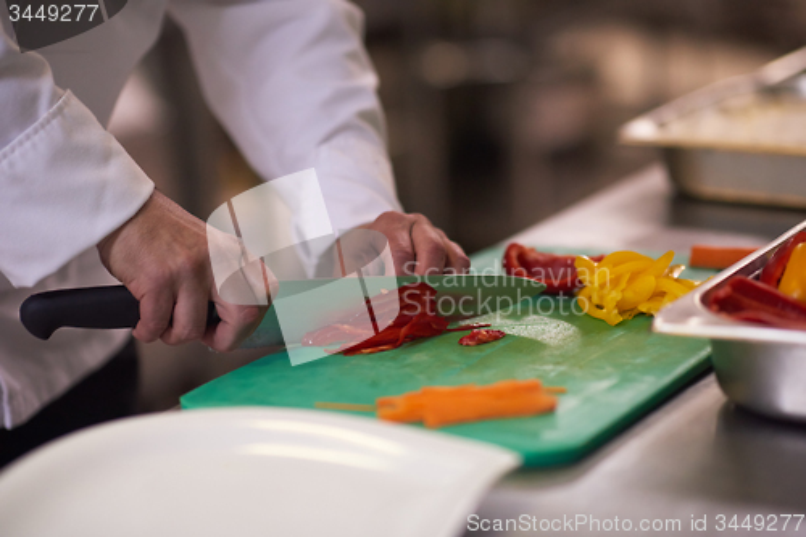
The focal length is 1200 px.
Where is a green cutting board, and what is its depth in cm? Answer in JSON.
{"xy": [524, 350], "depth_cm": 82.3}
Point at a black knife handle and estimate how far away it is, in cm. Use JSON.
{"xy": [86, 310], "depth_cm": 79.1}
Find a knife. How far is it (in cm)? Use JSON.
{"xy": [286, 303], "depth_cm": 84.9}
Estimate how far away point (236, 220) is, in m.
0.84
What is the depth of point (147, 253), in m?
0.79
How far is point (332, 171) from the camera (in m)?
1.05
